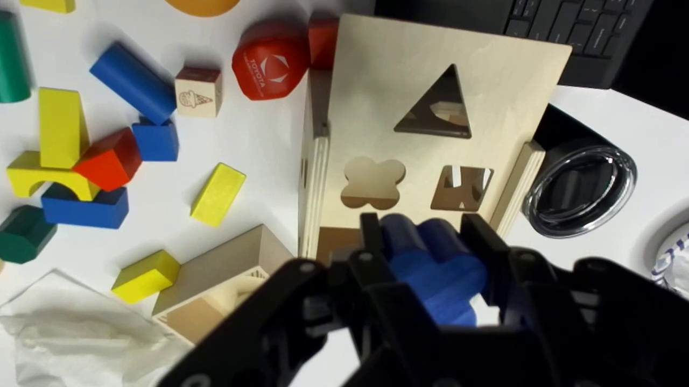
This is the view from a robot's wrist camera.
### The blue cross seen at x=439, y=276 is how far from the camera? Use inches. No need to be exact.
5

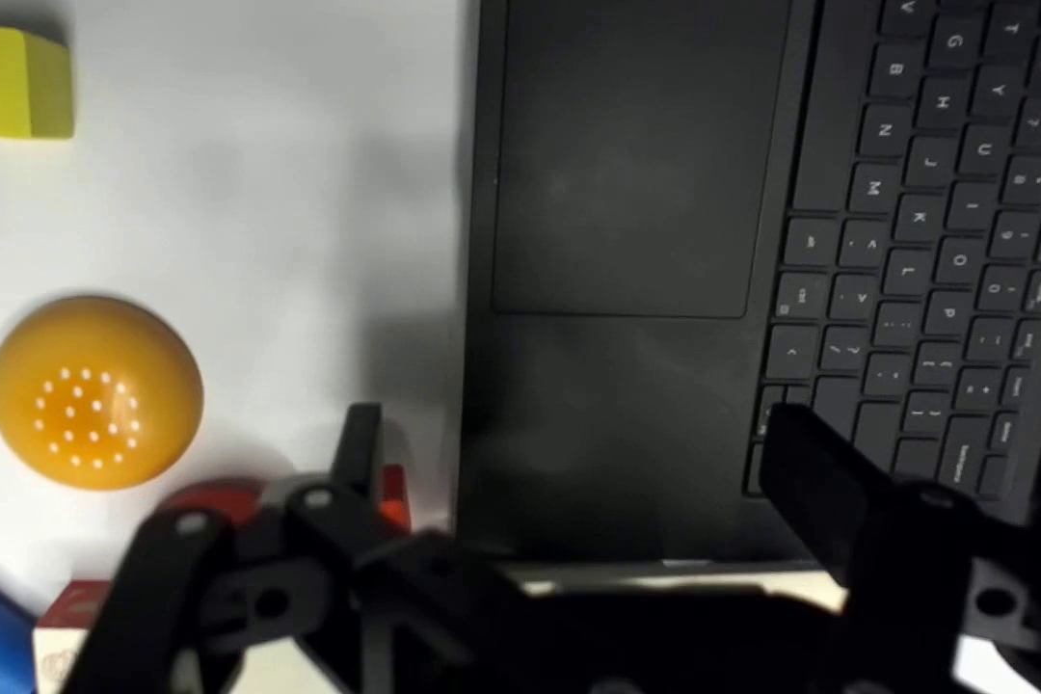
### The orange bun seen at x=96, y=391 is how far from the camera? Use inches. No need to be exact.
9

